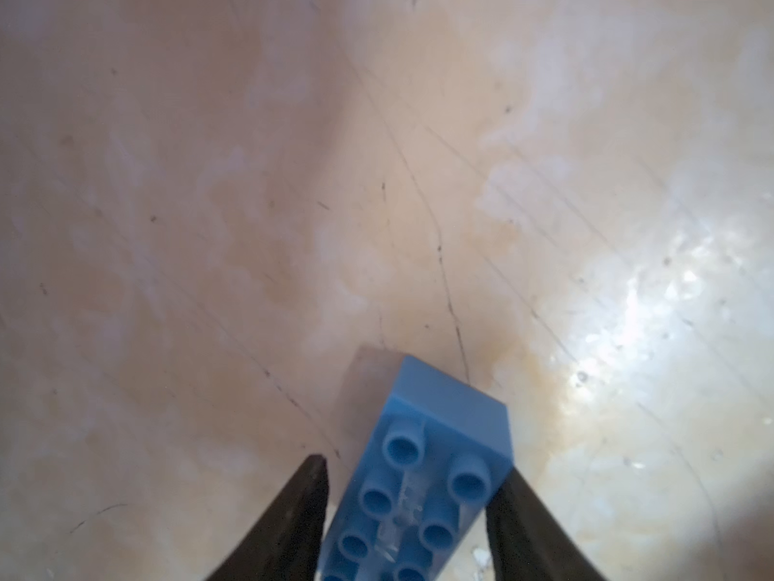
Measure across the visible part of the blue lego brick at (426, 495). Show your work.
True span: about 3.0 cm
Edge pixels: (358, 465), (475, 517)
Apparent span = sqrt((475 - 358)^2 + (517 - 465)^2) = 128 px
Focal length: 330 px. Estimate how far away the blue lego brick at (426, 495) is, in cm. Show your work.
Distance = focal length * true span / apparent span = 330 * 3.0 / 128 = 7.7 cm
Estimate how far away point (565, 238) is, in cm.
7.6
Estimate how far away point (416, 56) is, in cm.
7.2
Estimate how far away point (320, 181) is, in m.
0.084
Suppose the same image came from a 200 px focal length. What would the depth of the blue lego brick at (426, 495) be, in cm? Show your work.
Distance = focal length * true span / apparent span = 200 * 3.0 / 128 = 4.7 cm
